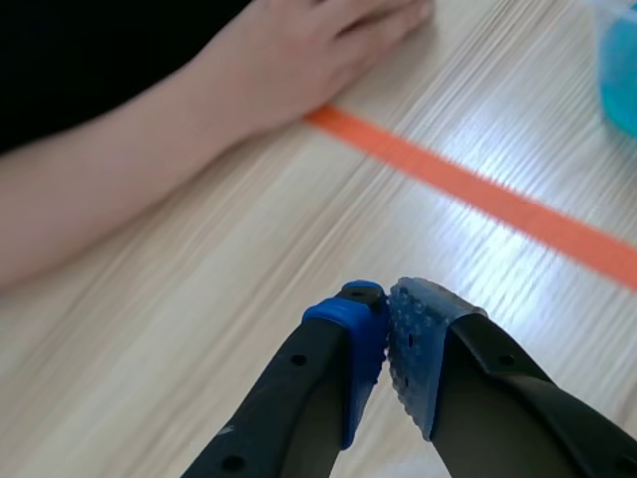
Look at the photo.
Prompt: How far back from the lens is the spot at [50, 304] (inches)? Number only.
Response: 15.7

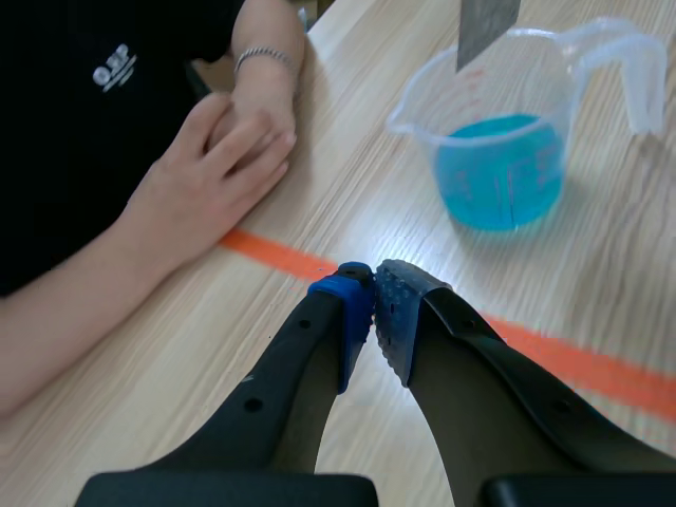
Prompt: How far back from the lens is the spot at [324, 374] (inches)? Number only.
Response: 3.5

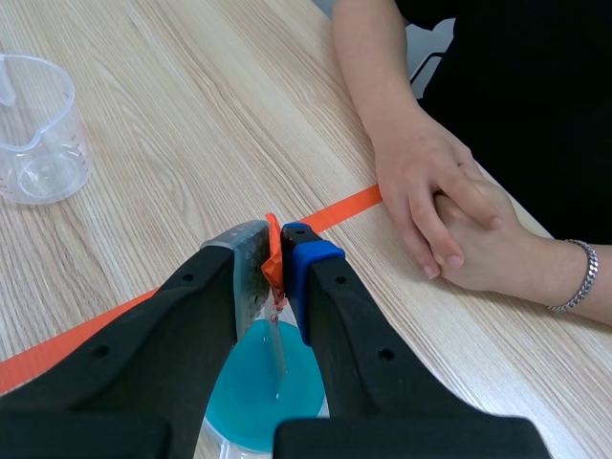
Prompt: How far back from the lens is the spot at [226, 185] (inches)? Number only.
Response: 14.0

